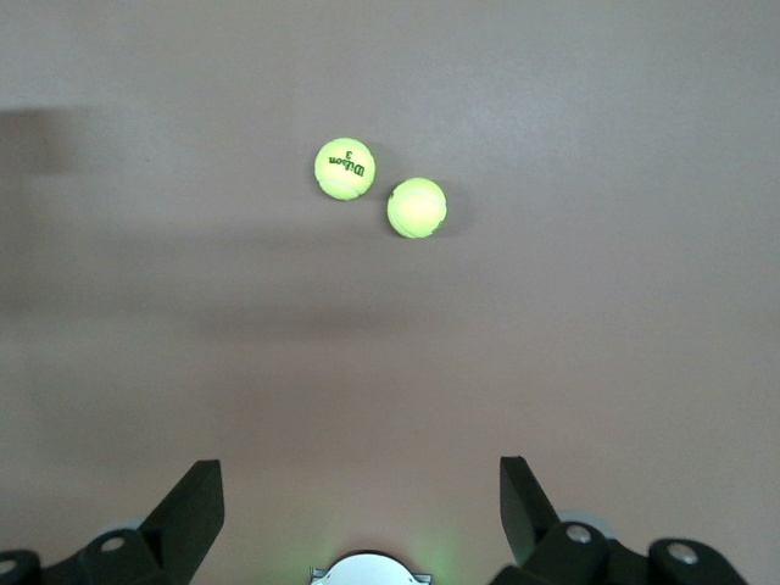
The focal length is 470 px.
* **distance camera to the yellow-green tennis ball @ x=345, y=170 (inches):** 20
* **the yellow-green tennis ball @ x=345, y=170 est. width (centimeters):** 7
